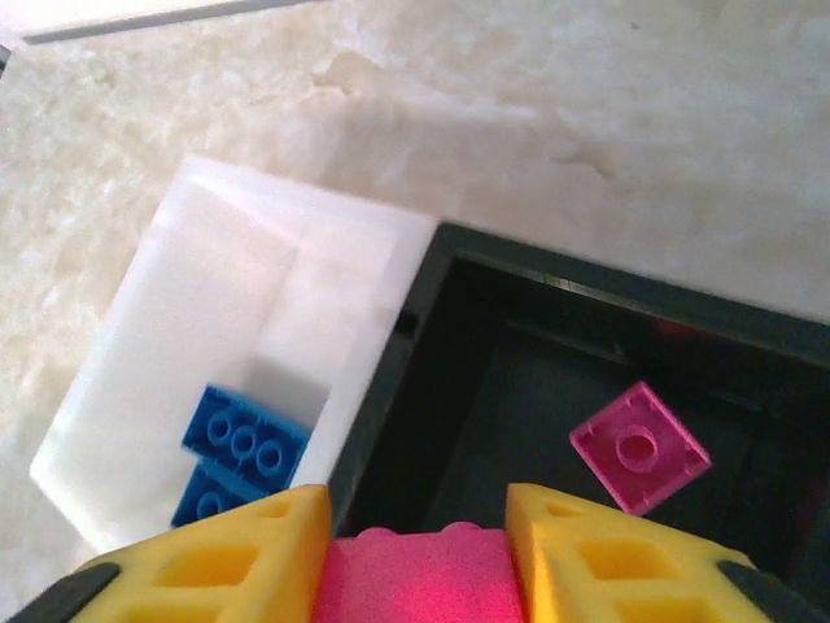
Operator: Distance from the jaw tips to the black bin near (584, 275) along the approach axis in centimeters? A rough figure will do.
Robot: 6 centimeters
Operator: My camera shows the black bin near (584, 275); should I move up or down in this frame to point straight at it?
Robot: up
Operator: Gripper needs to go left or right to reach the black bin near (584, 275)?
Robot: right
